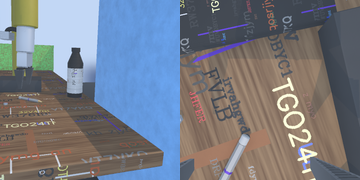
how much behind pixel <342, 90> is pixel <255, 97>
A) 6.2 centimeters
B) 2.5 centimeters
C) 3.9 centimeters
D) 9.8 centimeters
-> B) 2.5 centimeters
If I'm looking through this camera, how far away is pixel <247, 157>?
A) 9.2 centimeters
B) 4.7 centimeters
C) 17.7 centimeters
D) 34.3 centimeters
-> C) 17.7 centimeters
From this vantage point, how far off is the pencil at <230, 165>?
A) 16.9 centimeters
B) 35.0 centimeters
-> A) 16.9 centimeters
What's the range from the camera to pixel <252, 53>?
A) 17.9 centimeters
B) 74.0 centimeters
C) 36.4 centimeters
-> A) 17.9 centimeters
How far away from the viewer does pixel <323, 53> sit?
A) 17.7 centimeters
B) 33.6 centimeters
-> A) 17.7 centimeters
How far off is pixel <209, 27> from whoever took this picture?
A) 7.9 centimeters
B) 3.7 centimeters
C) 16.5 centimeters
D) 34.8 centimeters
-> C) 16.5 centimeters
